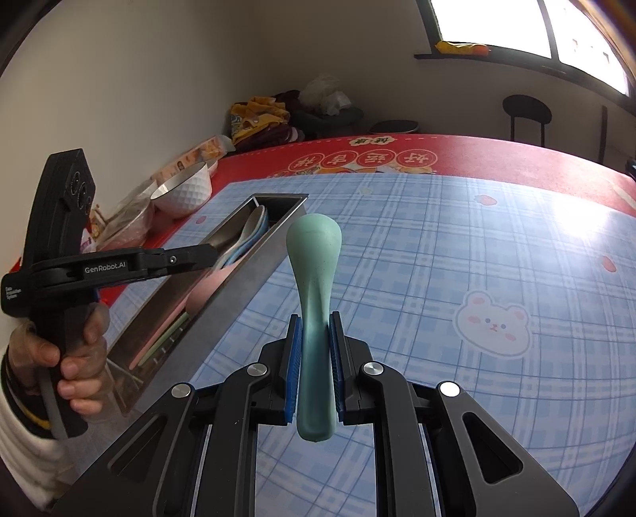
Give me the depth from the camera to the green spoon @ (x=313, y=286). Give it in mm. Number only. 129
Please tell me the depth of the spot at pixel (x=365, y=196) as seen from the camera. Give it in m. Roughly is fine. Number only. 0.31
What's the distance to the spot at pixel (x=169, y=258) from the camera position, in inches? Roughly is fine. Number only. 6
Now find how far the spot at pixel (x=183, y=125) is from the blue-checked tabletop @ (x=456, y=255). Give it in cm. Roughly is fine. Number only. 99
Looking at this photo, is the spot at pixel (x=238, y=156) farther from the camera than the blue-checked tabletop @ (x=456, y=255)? Yes.
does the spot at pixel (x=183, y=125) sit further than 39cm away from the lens Yes.
